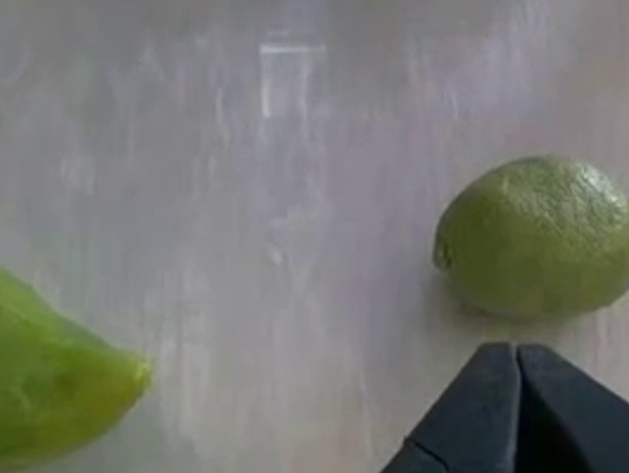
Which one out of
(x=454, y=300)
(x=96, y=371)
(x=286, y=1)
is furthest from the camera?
(x=286, y=1)

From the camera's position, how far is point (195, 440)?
20.6cm

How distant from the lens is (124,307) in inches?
8.93

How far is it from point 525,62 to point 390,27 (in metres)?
0.051

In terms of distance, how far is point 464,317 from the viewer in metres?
0.219

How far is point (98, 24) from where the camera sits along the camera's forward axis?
0.940 feet

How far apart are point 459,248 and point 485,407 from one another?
0.119m

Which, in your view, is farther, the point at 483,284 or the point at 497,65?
the point at 497,65

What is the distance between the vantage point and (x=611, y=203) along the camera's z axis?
19.6 cm

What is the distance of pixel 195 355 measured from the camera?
0.716 feet

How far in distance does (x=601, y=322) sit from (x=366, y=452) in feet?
0.256

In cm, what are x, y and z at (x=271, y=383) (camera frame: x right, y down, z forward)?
(-1.1, 4.0, 21.3)

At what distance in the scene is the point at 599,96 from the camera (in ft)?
0.856

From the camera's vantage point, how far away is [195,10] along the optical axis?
28.9cm

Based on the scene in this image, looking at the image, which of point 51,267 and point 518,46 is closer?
point 51,267

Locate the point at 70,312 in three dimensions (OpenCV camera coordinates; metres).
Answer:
(-0.066, 0.021, 0.227)

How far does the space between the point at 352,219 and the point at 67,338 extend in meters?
0.091

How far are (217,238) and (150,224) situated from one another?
0.80 inches

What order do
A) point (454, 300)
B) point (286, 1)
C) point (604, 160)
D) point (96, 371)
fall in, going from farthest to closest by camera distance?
point (286, 1) > point (604, 160) > point (454, 300) > point (96, 371)

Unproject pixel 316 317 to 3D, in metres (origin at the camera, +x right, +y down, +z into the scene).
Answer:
(0.002, 0.023, 0.222)

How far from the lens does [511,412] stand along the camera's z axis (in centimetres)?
7.9

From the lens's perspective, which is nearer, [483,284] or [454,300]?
[483,284]

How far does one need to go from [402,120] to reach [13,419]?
0.147 m
